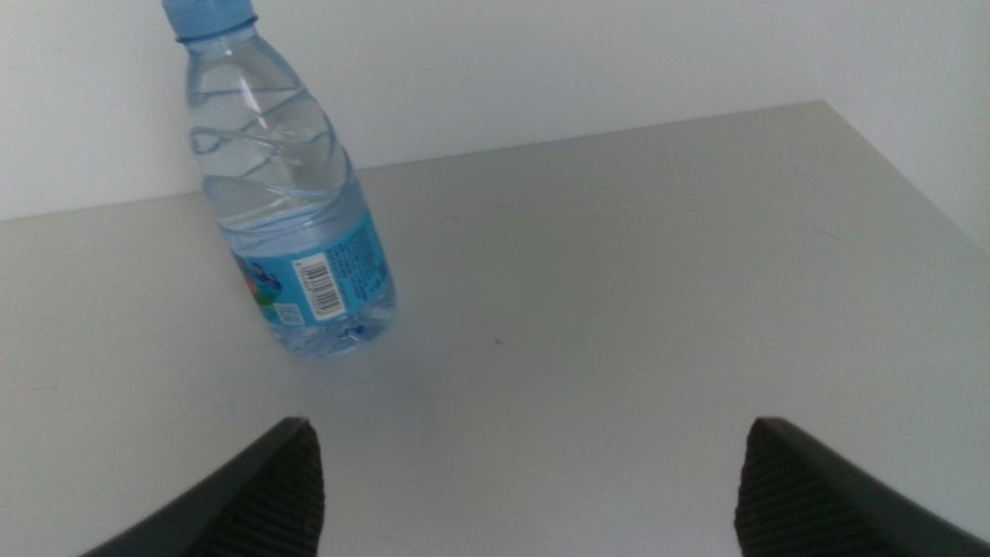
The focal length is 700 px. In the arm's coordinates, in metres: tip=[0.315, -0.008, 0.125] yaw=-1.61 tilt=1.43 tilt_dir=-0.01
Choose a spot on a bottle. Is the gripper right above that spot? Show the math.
Bottle: pixel (280, 180)
Going straight down, the gripper lands: below the picture
Gap right in the picture: about -0.100 m
Gap up in the picture: about 0.194 m
Picture right, in the arm's axes = (cos(yaw), sin(yaw)) = (cos(-1.61), sin(-1.61)) = (-0.039, -0.999)
Picture up, in the arm's axes = (-sin(yaw), cos(yaw)) = (0.999, -0.039)
Move = gap right * picture right + gap up * picture up = -0.100 * (-0.039, -0.999) + 0.194 * (0.999, -0.039) = (0.198, 0.092) m
New position = tip + move = (0.315, -0.008) + (0.198, 0.092) = (0.513, 0.084) m
Distance to move = sqrt(0.198^2 + 0.092^2) = 0.218 m
Lined up (within 0.02 m)? 0.218 >= 0.02, so no
